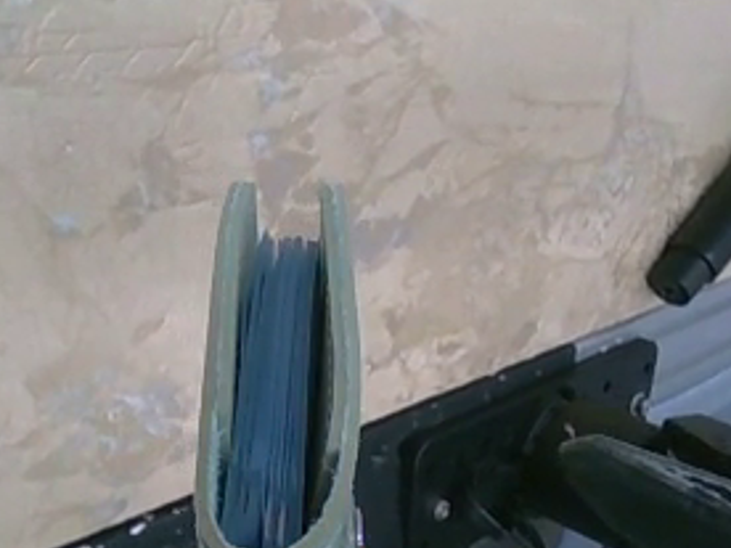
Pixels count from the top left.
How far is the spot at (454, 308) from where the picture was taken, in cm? roughly 45.1 cm
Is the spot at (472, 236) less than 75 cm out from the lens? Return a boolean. true
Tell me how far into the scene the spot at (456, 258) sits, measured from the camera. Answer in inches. roughly 17.4 in
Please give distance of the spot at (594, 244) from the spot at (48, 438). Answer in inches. roughly 11.9 in
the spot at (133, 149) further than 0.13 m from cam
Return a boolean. true
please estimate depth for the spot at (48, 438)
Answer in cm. roughly 31.5 cm
